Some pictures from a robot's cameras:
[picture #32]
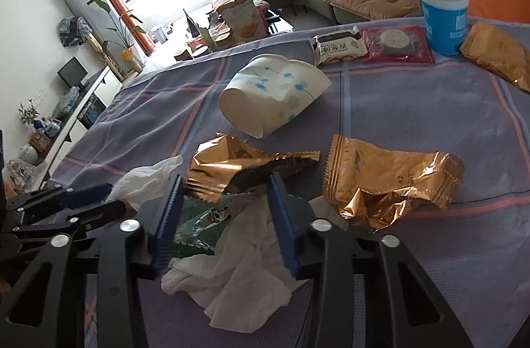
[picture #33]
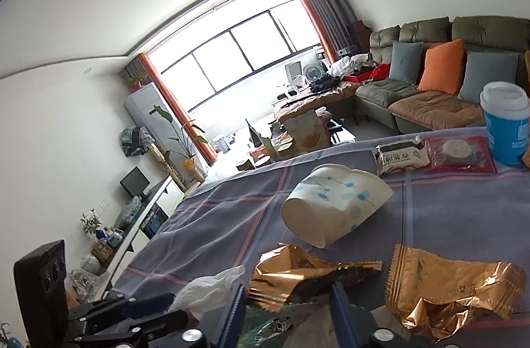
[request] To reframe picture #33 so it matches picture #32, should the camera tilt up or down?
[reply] down
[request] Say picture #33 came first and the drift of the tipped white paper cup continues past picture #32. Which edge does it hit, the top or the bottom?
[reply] the top
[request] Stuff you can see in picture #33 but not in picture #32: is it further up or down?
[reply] up
